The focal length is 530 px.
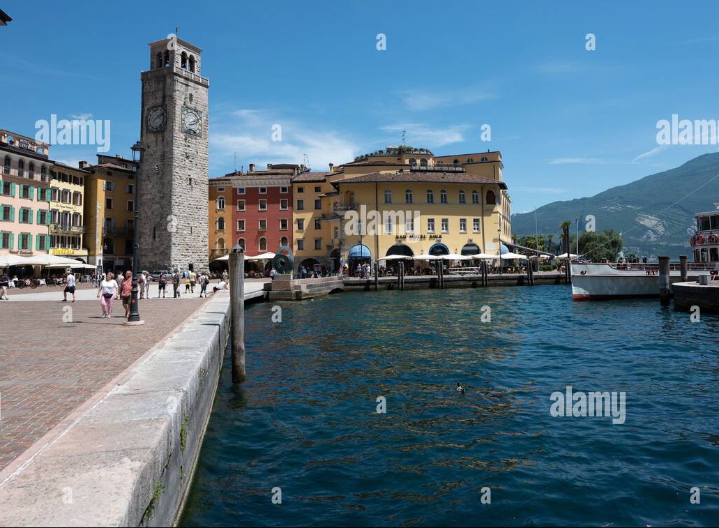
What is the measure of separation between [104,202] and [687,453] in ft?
198

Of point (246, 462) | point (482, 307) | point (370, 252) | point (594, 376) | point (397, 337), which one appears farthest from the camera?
point (370, 252)

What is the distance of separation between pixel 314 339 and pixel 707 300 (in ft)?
62.7

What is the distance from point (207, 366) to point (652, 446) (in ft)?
24.5

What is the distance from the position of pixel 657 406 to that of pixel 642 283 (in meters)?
27.5

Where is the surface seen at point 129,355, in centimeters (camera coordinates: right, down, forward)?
(-438, 174, 1031)

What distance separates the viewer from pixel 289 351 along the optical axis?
16603 mm

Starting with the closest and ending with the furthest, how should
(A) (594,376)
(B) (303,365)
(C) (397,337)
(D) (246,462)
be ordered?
1. (D) (246,462)
2. (A) (594,376)
3. (B) (303,365)
4. (C) (397,337)

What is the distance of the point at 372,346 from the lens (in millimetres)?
17020

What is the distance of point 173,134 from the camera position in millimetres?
54315

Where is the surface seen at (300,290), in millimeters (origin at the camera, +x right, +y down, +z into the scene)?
(-4124, 1845, 37244)

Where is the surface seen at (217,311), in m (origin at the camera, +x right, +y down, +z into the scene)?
(-4.88, 1.63, 18.46)

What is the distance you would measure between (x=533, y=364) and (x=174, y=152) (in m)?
48.9

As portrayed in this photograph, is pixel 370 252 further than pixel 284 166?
No

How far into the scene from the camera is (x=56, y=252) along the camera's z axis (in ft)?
172

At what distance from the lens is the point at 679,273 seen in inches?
1373

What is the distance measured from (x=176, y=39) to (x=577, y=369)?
55205 millimetres

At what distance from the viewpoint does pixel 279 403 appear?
10658 millimetres

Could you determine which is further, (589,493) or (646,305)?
(646,305)

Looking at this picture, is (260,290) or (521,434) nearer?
(521,434)

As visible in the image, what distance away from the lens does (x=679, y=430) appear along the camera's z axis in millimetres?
8285

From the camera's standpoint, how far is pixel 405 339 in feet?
59.8

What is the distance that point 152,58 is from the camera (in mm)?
55976
